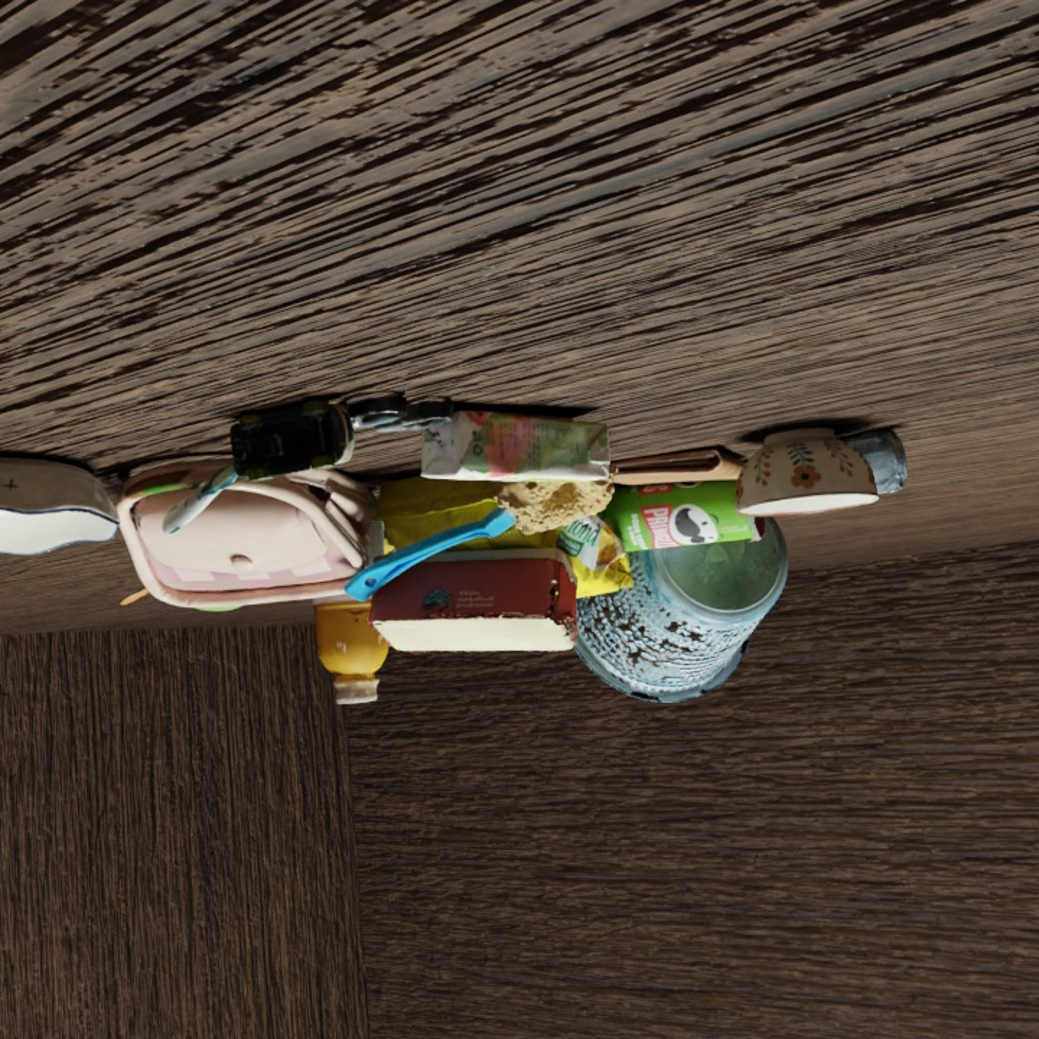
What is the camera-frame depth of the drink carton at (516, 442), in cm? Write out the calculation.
Edge pixels: (422, 443), (609, 452)
Real span across the view ≈ 12.7 cm
Span in pixels = √((609 − 422)² + (452 − 443)²) = 187 px
Focal length ≈ 1320 px
Depth = focal length × real span ÷ span in pixels = 1320 × 12.7 ÷ 187 = 89.6 cm
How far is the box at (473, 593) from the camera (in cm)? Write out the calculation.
Edge pixels: (370, 601), (576, 601)
Real span across the view ≈ 17.5 cm
Span in pixels = 576 − 370 = 206 px
Depth = focal length × real span ÷ span in pixels = 1320 × 17.5 ÷ 206 = 112.1 cm
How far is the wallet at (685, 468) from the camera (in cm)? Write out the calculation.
Edge pixels: (610, 468), (744, 461)
Real span across the view ≈ 11.8 cm
Span in pixels = √((744 − 610)² + (468 − 461)²) = 134 px
Depth = focal length × real span ÷ span in pixels = 1320 × 11.8 ÷ 134 = 116.2 cm
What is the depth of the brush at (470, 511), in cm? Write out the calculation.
Edge pixels: (351, 579), (627, 585)
Real span across the view ≈ 21.8 cm
Span in pixels = √((627 − 351)² + (585 − 579)²) = 276 px
Depth = focal length × real span ÷ span in pixels = 1320 × 21.8 ÷ 276 = 104.3 cm
